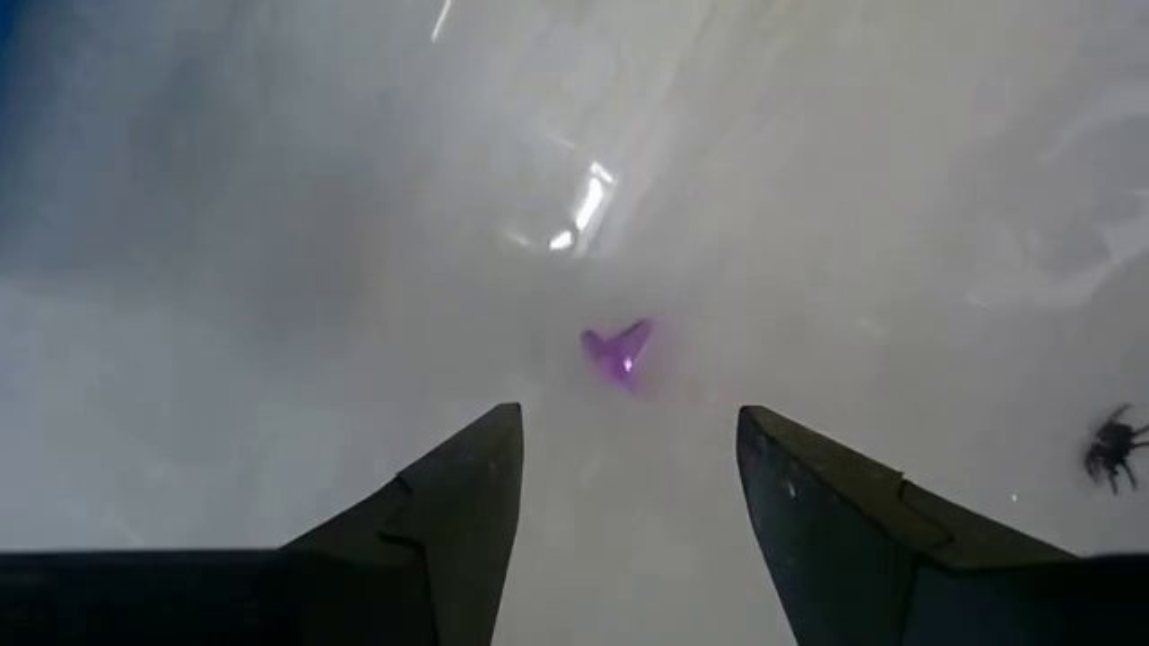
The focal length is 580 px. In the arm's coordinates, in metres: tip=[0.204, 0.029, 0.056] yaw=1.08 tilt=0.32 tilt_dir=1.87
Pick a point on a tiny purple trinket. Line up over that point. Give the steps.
Tiny purple trinket: pixel (616, 350)
Spot straight below the gripper: (567, 369)
Gap right in the image ≈ 0.014 m
Gap up in the image ≈ 0.005 m
Image right, in the arm's axes = (cos(yaw), sin(yaw)) = (cos(1.08), sin(1.08)) = (0.471, 0.882)
Image up, in the arm's axes = (-sin(yaw), cos(yaw)) = (-0.882, 0.471)
Move = gap right * image right + gap up * image up = 0.014 * (0.471, 0.882) + 0.005 * (-0.882, 0.471) = (0.002, 0.015) m
Target = tip + move = (0.204, 0.029) + (0.002, 0.015) = (0.206, 0.044) m
Length of the move = sqrt(0.002^2 + 0.015^2) = 0.015 m
Lined up to begin with (within 0.02 m)? 0.015 < 0.02, so yes
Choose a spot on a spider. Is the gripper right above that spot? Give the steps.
Spider: pixel (1110, 447)
Spot straight below the gripper: (567, 369)
Gap right in the image ≈ 0.219 m
Gap up in the image ≈ -0.043 m
Image right, in the arm's axes = (cos(yaw), sin(yaw)) = (cos(1.08), sin(1.08)) = (0.471, 0.882)
Image up, in the arm's axes = (-sin(yaw), cos(yaw)) = (-0.882, 0.471)
Move = gap right * image right + gap up * image up = 0.219 * (0.471, 0.882) + (-0.043) * (-0.882, 0.471) = (0.141, 0.173) m
Target = tip + move = (0.204, 0.029) + (0.141, 0.173) = (0.345, 0.202) m
Length of the move = sqrt(0.141^2 + 0.173^2) = 0.223 m
Lined up (within 0.02 m)? 0.223 >= 0.02, so no
